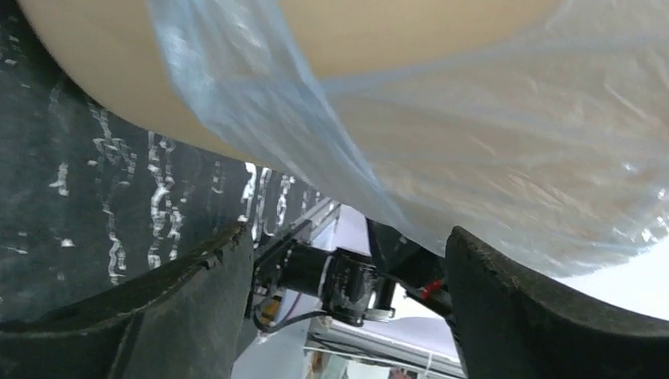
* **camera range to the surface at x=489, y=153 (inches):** 5
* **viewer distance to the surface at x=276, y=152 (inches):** 6
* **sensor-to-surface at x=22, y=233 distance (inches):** 8
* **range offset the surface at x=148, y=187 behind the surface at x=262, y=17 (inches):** 7
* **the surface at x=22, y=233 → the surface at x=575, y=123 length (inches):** 9
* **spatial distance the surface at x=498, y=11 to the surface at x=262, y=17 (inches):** 2
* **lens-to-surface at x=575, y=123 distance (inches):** 4
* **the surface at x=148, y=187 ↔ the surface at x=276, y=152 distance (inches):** 7
